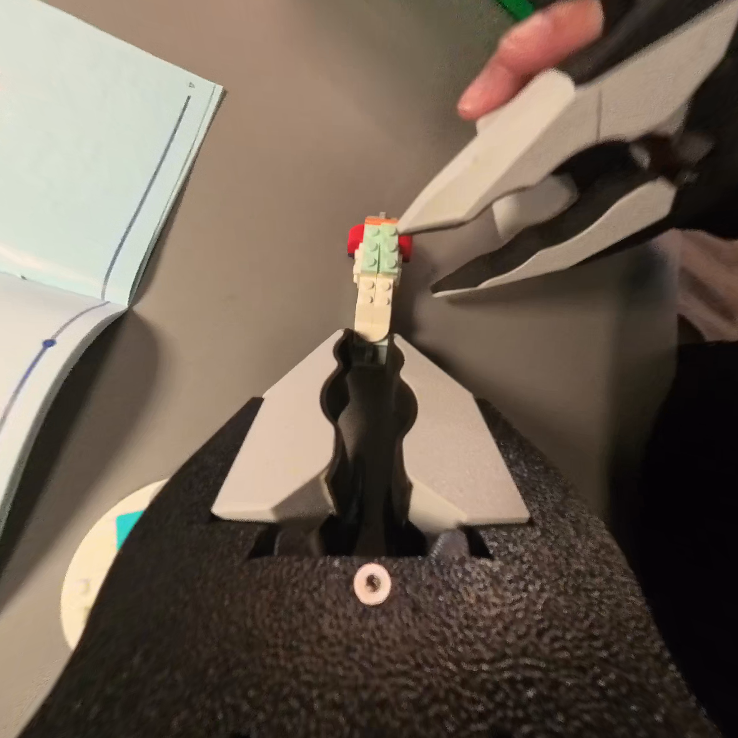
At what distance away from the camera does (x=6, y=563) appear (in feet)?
0.32

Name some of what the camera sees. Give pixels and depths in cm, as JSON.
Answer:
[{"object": "lego model", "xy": [377, 271], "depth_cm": 14.2}, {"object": "round white plate", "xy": [95, 559], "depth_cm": 10.1}, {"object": "grey table", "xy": [299, 120], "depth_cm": 17.2}]

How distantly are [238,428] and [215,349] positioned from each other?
6.2 centimetres

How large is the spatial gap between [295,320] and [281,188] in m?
0.07

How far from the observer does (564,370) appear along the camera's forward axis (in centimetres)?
20.0

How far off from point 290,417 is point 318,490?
0.03 meters

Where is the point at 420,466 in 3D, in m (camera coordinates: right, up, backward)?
(0.012, -0.023, -0.074)

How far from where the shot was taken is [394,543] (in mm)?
139

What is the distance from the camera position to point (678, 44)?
3.29 inches

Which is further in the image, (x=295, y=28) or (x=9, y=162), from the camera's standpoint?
(x=295, y=28)

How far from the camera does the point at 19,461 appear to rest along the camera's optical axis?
0.294 feet

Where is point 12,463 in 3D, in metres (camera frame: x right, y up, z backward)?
(-0.102, -0.027, -0.089)

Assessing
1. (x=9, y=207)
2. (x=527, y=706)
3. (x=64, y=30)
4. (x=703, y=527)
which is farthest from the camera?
(x=703, y=527)

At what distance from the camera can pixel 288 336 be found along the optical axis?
144 millimetres

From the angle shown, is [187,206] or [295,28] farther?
[295,28]

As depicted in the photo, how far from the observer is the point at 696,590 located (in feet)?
0.53

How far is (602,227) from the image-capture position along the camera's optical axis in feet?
0.43
